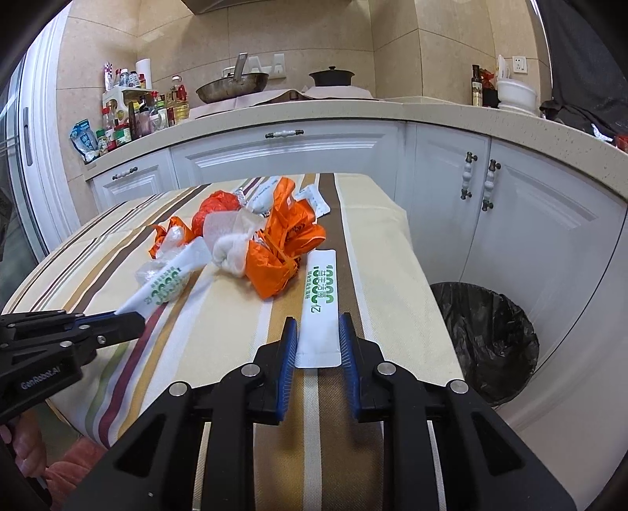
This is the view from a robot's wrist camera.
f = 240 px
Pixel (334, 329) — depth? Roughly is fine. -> 122 millimetres.
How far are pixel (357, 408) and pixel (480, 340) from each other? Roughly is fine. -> 467 millimetres.
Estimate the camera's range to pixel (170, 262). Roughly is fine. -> 166 millimetres.
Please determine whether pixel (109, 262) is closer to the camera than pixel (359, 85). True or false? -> True.
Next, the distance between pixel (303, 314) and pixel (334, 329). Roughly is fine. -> 20 millimetres.
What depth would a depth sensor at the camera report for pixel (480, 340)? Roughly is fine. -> 390 millimetres.
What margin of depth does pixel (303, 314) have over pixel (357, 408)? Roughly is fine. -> 65 millimetres.
